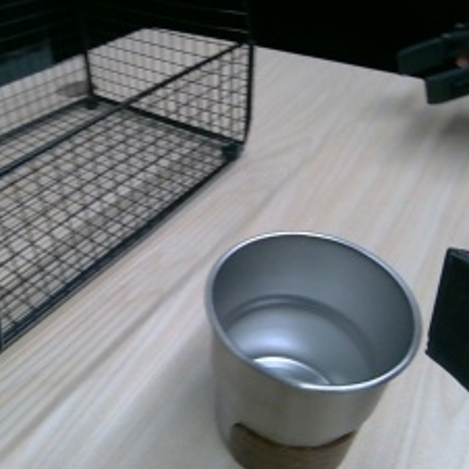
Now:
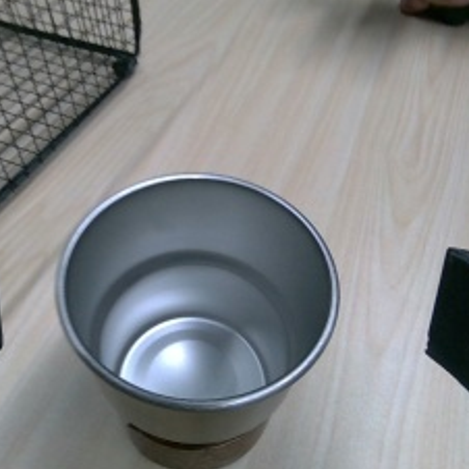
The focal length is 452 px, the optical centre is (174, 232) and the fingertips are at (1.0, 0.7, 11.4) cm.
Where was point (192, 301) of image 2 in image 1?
[289, 343]
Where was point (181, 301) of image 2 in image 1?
[280, 339]
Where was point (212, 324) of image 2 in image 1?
[302, 367]
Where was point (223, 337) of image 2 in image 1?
[310, 378]
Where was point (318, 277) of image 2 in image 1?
[403, 322]
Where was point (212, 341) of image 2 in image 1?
[302, 379]
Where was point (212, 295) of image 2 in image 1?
[306, 339]
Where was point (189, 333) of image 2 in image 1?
[283, 371]
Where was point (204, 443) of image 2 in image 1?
[297, 444]
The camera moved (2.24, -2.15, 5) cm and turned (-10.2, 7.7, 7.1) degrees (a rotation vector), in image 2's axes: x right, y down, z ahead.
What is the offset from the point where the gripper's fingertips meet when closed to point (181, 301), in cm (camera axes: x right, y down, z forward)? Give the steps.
Match in image 1: (280, 339)
Lens distortion: small
Without the rotation = (280, 339) rotated by (10.2, -7.7, -7.1) degrees = (223, 246)
Parallax in y = 246 - 301 = -55 px
Pixels from centre = 246 - 232 = 14 px
Depth = (focal length × move down - pixels from centre × move ahead) / parallax = (452 × (-2.15) - 14 × 5) / (-55) = (-971.8 - 70) / (-55) = -1041.8 / (-55) = 18.9 cm
Right of the camera = (x - centre x) × depth / focal length = (181 - 174) × 18.9 / 452 = 0.3 cm
Down from the camera = (y - centre y) × depth / focal length = (301 - 232) × 18.9 / 452 = 2.9 cm
From the fingertips = (right, down, depth) - fingertips = (0.3, 2.9, 18.9) - (1.0, 0.7, 11.4) = (-0.7, 2.2, 7.5) cm
Would closing now pinch that exact spot? no
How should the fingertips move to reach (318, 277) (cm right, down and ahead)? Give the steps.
Match in image 1: (403, 322)
Lens distortion: small
Without the rotation = (403, 322) rotated by (10.2, -7.7, -7.1) degrees = (332, 215)
Parallax in y = 215 - 277 = -62 px
Pixels from centre = 215 - 232 = -17 px
Depth = (focal length × move down - pixels from centre × move ahead) / parallax = (452 × (-2.15) - (-17) × 5) / (-62) = (-971.8 - (-85)) / (-62) = -886.8 / (-62) = 14.3 cm
Right of the camera = (x - centre x) × depth / focal length = (318 - 174) × 14.3 / 452 = 4.6 cm
Down from the camera = (y - centre y) × depth / focal length = (277 - 232) × 14.3 / 452 = 1.4 cm
From the fingertips = (right, down, depth) - fingertips = (4.6, 1.4, 14.3) - (1.0, 0.7, 11.4) = (3.6, 0.7, 2.9) cm
Would closing now pinch that exact spot? no
